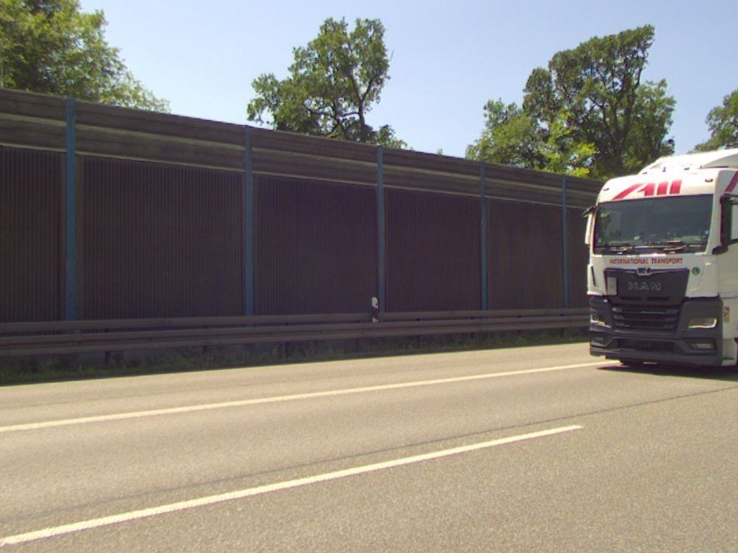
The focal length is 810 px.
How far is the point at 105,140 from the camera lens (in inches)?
611

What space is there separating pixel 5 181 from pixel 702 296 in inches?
477

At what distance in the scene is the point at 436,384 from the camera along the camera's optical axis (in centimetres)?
1216

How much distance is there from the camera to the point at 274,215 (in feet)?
59.4

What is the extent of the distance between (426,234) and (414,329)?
3.34m

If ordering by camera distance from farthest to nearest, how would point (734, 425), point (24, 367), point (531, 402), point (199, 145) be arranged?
point (199, 145), point (24, 367), point (531, 402), point (734, 425)

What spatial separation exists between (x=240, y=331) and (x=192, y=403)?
576 centimetres

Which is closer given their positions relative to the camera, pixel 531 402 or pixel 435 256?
pixel 531 402

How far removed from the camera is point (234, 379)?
41.5 ft

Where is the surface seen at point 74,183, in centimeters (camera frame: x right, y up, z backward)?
(-554, 169, -1504)

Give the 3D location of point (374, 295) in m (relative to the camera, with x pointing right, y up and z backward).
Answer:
(0.13, -0.45, -20.03)

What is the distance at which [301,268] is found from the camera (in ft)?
60.8

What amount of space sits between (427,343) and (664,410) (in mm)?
10365

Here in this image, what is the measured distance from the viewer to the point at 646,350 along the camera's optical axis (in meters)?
14.3

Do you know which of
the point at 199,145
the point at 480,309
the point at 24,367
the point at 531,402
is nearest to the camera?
the point at 531,402

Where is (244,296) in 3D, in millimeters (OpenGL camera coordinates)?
(-2701, -429, -17511)

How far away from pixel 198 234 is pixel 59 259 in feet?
9.88

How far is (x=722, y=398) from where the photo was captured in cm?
1073

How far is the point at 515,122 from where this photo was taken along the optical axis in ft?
249

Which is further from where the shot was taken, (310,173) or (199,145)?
(310,173)

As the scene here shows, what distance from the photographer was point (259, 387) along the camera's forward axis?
11.6 meters

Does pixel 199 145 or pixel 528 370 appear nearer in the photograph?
pixel 528 370

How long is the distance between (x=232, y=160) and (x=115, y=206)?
9.73 ft
